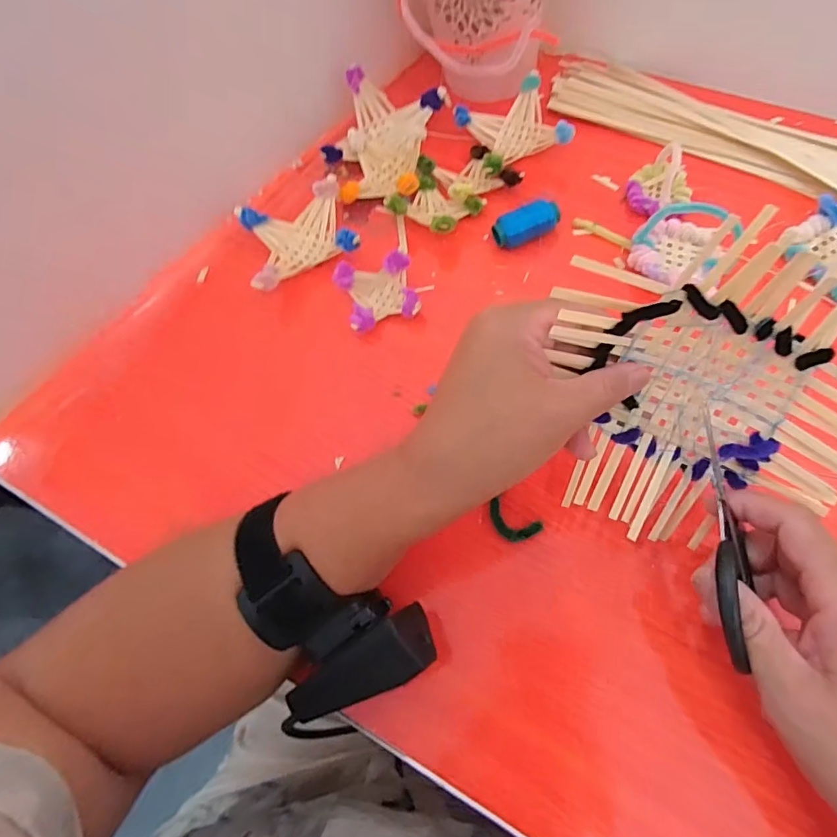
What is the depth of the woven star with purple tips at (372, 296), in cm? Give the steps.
Edge pixels: (333, 279), (409, 258)
Real span ≈ 5.9 cm
Span in the image = √((409 - 333)² + (279 - 258)²) = 79 px
Focal length ≈ 510 px
Depth = focal length · real span / span in the image = 510 · 5.9 / 79 = 38.1 cm
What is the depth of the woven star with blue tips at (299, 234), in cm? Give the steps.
Edge pixels: (252, 279), (360, 239)
Real span ≈ 9.2 cm
Span in the image = √((360 - 252)² + (279 - 239)²) = 115 px
Depth = focal length · real span / span in the image = 510 · 9.2 / 115 = 40.8 cm
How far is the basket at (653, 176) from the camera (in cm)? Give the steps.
Edge pixels: (624, 194), (686, 169)
Real span ≈ 5.5 cm
Span in the image = √((686 - 624)² + (194 - 169)²) = 67 px
Depth = focal length · real span / span in the image = 510 · 5.5 / 67 = 41.9 cm
